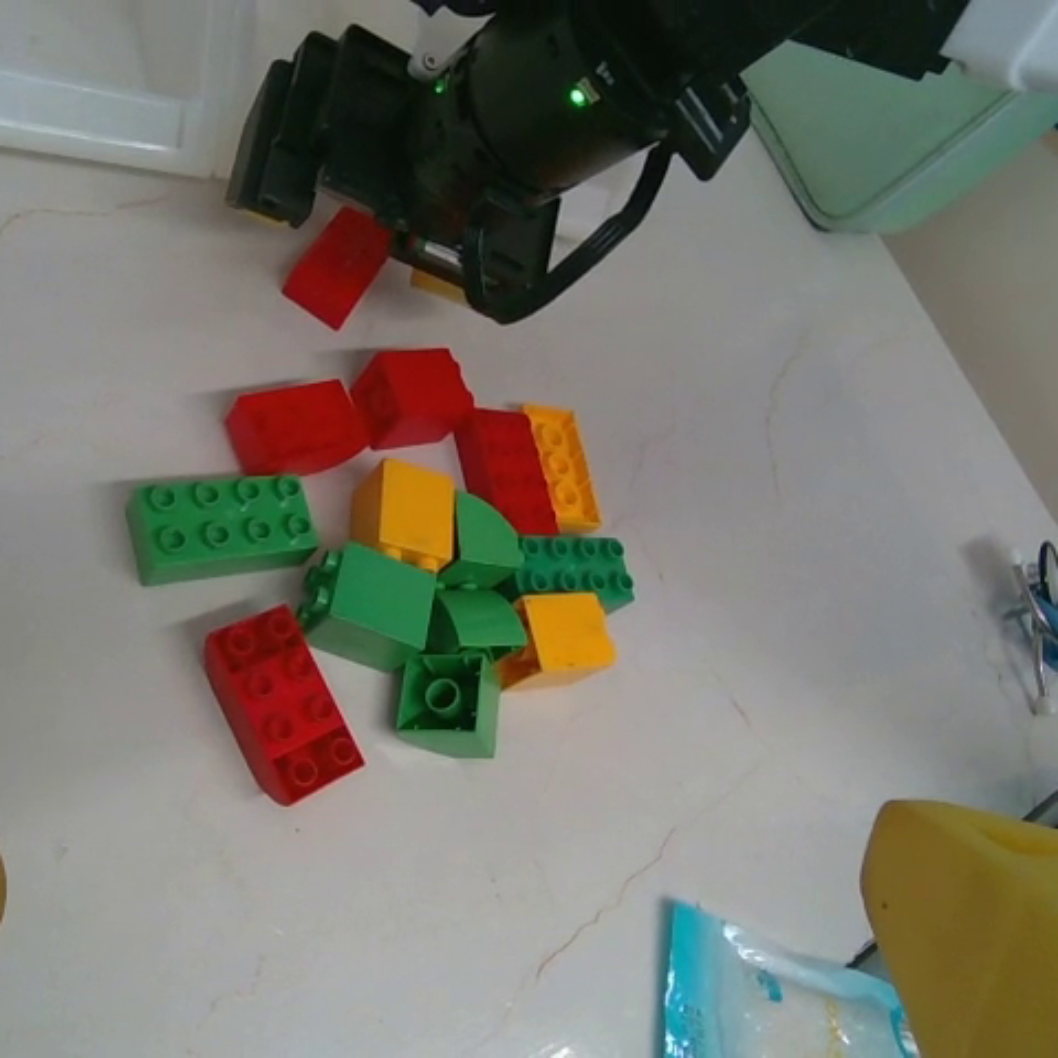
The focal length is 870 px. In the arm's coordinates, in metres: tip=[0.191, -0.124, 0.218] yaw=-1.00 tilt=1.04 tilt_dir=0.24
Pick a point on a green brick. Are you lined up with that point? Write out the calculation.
Green brick: pixel (221, 527)
Where the gripper would land, going straight down: (99, 951)
Error right in the image ~ 0.016 m
Error up in the image ~ 0.135 m
Image right, in the arm's axes = (cos(yaw), sin(yaw)) = (cos(-1.00), sin(-1.00)) = (0.540, -0.841)
Image up, in the arm's axes = (-sin(yaw), cos(yaw)) = (0.841, 0.540)
Move = error right * image right + error up * image up = 0.016 * (0.540, -0.841) + 0.135 * (0.841, 0.540) = (0.122, 0.059) m
Target = tip + move = (0.191, -0.124) + (0.122, 0.059) = (0.313, -0.065) m
Distance to move = sqrt(0.122**2 + 0.059**2) = 0.136 m
Lined up (within 0.02 m)? 0.136 >= 0.02, so no
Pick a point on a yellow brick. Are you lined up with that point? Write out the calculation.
Yellow brick: pixel (402, 505)
Where the gripper would land, going straight down: (99, 951)
Error right in the image ~ 0.082 m
Error up in the image ~ 0.155 m
Image right, in the arm's axes = (cos(yaw), sin(yaw)) = (cos(-1.00), sin(-1.00)) = (0.540, -0.841)
Image up, in the arm's axes = (-sin(yaw), cos(yaw)) = (0.841, 0.540)
Move = error right * image right + error up * image up = 0.082 * (0.540, -0.841) + 0.155 * (0.841, 0.540) = (0.175, 0.015) m
Target = tip + move = (0.191, -0.124) + (0.175, 0.015) = (0.366, -0.109) m
Distance to move = sqrt(0.175**2 + 0.015**2) = 0.176 m
Lined up (within 0.02 m)? 0.176 >= 0.02, so no
